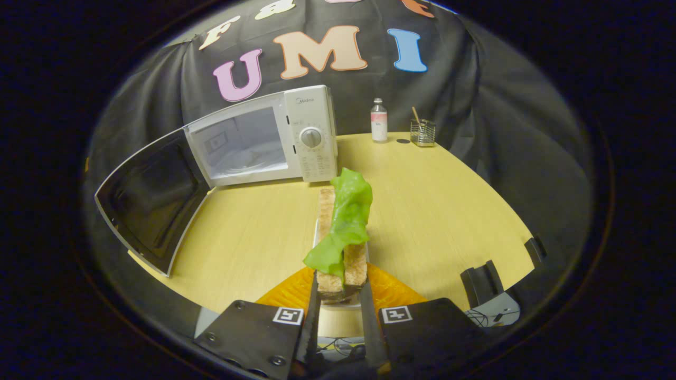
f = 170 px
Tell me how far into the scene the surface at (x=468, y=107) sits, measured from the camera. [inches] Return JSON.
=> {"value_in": 21.3}
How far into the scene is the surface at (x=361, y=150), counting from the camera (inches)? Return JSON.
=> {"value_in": 21.5}
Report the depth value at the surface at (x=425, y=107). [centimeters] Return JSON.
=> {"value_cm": 58.8}
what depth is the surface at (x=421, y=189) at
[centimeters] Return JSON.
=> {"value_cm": 35.4}
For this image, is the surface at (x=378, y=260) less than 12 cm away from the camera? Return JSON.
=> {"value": false}
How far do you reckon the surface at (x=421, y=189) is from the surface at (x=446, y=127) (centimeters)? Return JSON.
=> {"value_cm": 56.7}
